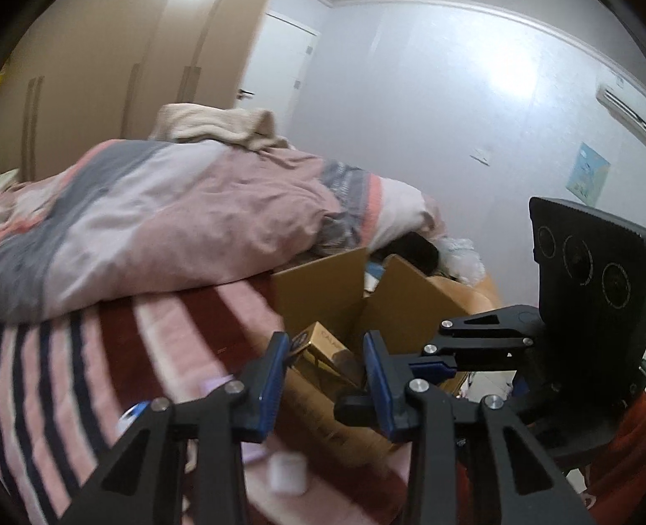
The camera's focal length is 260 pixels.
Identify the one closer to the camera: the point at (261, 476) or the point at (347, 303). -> The point at (261, 476).
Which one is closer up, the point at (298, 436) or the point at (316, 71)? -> The point at (298, 436).
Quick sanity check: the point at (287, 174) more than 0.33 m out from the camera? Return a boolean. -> True
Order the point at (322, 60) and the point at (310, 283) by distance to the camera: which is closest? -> The point at (310, 283).
